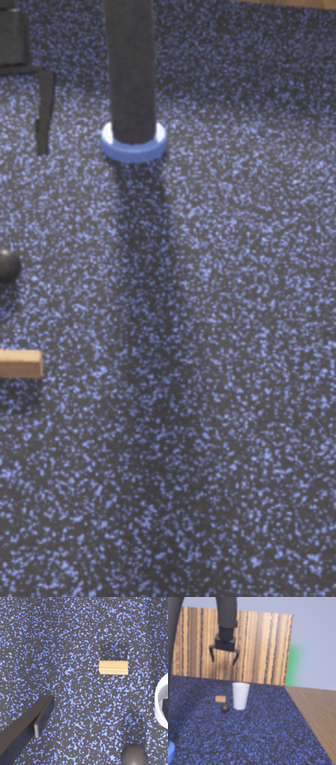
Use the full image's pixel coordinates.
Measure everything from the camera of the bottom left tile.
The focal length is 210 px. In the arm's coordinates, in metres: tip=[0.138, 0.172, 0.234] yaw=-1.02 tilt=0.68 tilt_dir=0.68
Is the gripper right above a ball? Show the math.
Ball: pixel (133, 755)
Going straight down, the gripper lands at: (120, 722)
Gap right in the picture ~ 0.020 m
Gap up in the picture ~ -0.045 m
Picture right, in the arm's axes = (cos(yaw), sin(yaw)) = (cos(-1.02), sin(-1.02)) = (0.523, -0.852)
Picture up, in the arm's axes = (-sin(yaw), cos(yaw)) = (0.852, 0.523)
Move = gap right * picture right + gap up * picture up = 0.020 * (0.523, -0.852) + (-0.045) * (0.852, 0.523) = (-0.028, -0.041) m
Target = tip + move = (0.138, 0.172) + (-0.028, -0.041) = (0.110, 0.131) m
Length of the move = sqrt((-0.028)**2 + (-0.041)**2) = 0.050 m
Lined up (within 0.02 m)? 0.050 >= 0.02, so no
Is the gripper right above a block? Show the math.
Block: pixel (113, 667)
Going straight down, the gripper lands at: (120, 722)
Gap right in the picture ~ -0.011 m
Gap up in the picture ~ 0.085 m
Picture right, in the arm's axes = (cos(yaw), sin(yaw)) = (cos(-1.02), sin(-1.02)) = (0.523, -0.852)
Picture up, in the arm's axes = (-sin(yaw), cos(yaw)) = (0.852, 0.523)
Move = gap right * picture right + gap up * picture up = -0.011 * (0.523, -0.852) + 0.085 * (0.852, 0.523) = (0.067, 0.054) m
Target = tip + move = (0.138, 0.172) + (0.067, 0.054) = (0.205, 0.226) m
Length of the move = sqrt(0.067**2 + 0.054**2) = 0.086 m
Lined up (within 0.02 m)? 0.086 >= 0.02, so no
